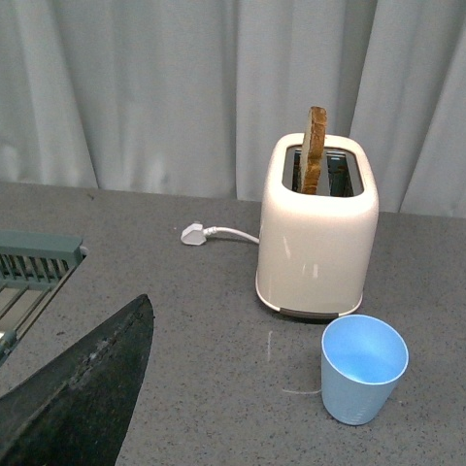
1. If a curtain were drawn across the photo starting from the left edge, would the cup be hidden before the centre is?
no
2. Suppose I mirror this picture across its horizontal axis. Would the cup then appear on the right or left?
right
